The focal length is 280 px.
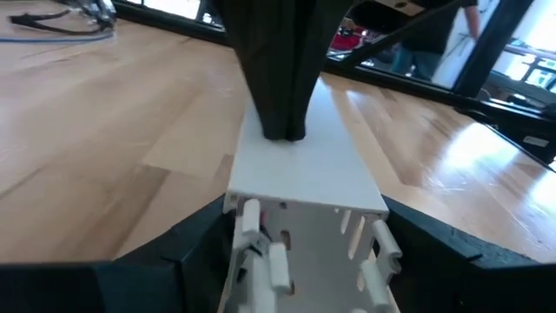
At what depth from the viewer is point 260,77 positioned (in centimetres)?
11.7

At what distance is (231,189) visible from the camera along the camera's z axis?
0.288ft

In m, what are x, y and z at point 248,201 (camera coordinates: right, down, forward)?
(-0.010, 0.013, 0.086)

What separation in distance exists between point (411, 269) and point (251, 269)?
44 mm

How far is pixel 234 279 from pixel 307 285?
0.120 ft

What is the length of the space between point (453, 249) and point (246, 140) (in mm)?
81

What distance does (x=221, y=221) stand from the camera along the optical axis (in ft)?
0.274

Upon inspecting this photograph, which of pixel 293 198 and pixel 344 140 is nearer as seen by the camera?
pixel 293 198

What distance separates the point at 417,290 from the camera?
0.074 m

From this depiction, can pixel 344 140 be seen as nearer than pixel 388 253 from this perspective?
No

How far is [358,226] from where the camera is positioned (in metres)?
0.095

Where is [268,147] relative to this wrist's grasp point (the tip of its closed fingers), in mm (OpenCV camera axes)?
(-15, -24, 6)

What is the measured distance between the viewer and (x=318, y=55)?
0.418 ft

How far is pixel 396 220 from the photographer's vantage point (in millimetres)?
84

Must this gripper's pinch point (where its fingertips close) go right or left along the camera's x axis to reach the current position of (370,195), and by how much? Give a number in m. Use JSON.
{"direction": "right", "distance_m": 0.021}

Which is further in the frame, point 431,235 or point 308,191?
point 308,191

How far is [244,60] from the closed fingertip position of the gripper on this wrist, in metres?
0.065

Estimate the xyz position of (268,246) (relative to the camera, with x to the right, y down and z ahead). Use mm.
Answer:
(-3, 24, 78)

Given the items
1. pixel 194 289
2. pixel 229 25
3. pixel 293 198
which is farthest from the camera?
pixel 229 25

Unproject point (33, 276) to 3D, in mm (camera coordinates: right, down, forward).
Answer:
(-31, 14, 35)

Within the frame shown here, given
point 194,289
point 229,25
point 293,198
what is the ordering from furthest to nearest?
point 229,25
point 293,198
point 194,289

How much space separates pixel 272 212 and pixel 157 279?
0.160 feet

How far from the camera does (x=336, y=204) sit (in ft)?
0.295

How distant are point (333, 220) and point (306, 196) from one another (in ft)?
0.054

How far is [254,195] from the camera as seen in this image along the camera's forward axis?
0.288 ft

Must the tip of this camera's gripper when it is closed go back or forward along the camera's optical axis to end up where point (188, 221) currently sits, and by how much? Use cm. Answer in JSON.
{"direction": "back", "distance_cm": 3.1}
